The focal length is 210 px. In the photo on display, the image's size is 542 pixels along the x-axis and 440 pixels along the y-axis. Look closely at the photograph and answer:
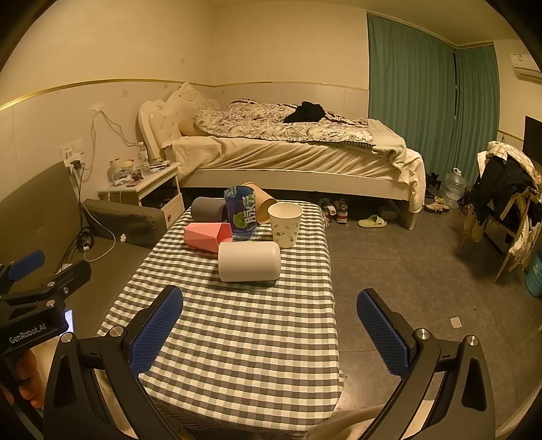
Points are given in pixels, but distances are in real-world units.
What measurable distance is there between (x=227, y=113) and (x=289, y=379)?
6.285 ft

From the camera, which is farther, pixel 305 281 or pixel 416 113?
pixel 416 113

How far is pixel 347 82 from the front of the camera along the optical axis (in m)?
2.094

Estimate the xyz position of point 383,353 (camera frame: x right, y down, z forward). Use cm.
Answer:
(5.1, 5.7, 7.1)

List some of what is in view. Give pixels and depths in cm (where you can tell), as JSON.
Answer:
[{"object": "brown paper cup", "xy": [260, 200]}, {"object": "glossy blue cup", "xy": [241, 214], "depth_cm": 43.9}, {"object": "grey cylinder cup", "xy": [207, 208], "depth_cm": 49.0}]

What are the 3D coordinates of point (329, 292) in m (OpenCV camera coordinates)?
(0.103, 0.115, 0.343)

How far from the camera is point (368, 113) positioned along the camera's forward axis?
228.5cm

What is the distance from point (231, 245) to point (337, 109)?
268.6 cm

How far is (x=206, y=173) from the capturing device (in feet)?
4.575

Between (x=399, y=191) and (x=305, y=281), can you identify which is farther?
(x=399, y=191)

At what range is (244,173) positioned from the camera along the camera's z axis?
1365mm

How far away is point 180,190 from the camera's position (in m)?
1.548

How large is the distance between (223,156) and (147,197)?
0.582m

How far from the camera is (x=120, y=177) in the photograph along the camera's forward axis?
3.203 ft

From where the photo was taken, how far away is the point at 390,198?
4.252 feet

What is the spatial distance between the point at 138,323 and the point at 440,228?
2073 millimetres

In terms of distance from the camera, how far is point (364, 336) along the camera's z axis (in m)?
0.732
